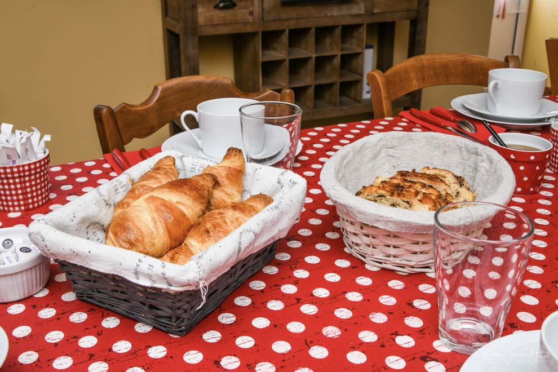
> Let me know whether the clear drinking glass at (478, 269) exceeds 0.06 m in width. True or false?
True.
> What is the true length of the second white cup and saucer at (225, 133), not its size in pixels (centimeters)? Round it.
20 cm.
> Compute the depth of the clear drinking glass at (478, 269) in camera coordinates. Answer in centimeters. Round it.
86 cm.
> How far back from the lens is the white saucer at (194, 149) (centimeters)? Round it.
132 cm.
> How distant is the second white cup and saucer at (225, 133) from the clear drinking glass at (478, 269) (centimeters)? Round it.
51 cm.
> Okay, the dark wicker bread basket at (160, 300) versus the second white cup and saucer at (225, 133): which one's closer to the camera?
The dark wicker bread basket.
